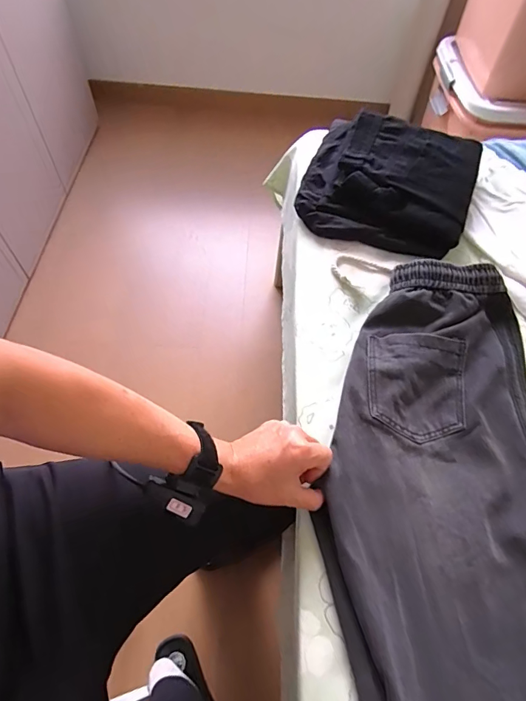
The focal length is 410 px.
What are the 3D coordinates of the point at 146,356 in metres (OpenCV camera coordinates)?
(-0.368, 0.018, 1.280)

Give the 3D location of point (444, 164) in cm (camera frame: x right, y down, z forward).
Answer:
(33.0, -33.8, 74.0)

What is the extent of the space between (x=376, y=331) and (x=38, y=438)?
45.1 cm

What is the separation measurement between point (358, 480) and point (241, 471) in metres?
0.145

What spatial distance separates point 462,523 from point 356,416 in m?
0.170

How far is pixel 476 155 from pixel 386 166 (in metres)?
0.204

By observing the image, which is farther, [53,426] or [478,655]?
[478,655]

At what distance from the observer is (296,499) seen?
45.4 centimetres

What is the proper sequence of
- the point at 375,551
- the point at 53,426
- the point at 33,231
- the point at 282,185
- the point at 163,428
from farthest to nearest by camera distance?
the point at 33,231 → the point at 282,185 → the point at 375,551 → the point at 163,428 → the point at 53,426

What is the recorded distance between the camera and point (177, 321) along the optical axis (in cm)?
132.8

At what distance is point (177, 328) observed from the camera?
131.3cm

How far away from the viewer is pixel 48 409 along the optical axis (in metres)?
0.345

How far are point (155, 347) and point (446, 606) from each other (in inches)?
41.52

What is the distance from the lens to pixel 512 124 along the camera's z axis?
129.5 cm

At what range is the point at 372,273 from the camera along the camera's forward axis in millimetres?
696

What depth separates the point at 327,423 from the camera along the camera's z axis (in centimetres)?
54.5

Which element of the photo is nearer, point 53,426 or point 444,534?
point 53,426

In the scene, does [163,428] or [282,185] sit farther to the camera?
[282,185]

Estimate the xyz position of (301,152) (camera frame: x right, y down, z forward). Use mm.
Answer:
(88, -450, 925)

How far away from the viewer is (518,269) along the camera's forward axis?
68.9 centimetres

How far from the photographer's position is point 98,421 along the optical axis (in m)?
0.373

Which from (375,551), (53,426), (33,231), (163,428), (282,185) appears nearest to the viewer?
(53,426)

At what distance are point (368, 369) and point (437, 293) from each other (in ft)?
0.549
